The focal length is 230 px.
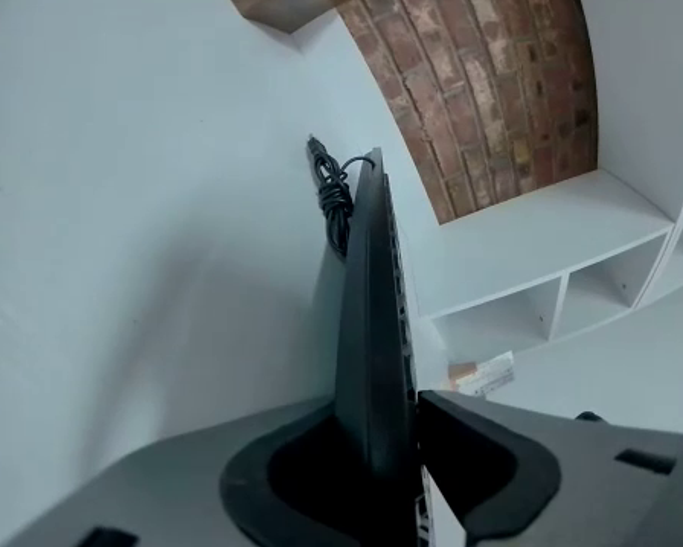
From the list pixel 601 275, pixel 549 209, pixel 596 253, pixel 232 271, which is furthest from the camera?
pixel 601 275

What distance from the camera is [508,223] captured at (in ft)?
1.245

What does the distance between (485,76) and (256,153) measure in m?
0.490

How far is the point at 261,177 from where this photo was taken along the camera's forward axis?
0.144 m

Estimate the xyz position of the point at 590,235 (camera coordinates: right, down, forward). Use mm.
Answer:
(414, -72, 249)

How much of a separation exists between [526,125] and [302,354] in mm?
617

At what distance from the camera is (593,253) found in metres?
0.232

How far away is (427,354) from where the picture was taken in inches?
13.76

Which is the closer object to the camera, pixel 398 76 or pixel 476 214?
pixel 398 76

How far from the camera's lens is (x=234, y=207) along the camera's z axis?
0.392 ft

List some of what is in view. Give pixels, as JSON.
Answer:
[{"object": "keyboard", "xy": [371, 291]}]

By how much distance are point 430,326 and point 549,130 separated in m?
0.539

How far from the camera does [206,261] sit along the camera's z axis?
0.321 ft

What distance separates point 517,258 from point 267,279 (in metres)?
0.390

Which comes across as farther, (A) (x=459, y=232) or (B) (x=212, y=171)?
(A) (x=459, y=232)

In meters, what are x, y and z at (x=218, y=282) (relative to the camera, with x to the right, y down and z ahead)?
(-0.055, 0.004, 0.100)

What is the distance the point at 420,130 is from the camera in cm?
42.7

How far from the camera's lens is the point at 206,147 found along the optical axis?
11.2cm
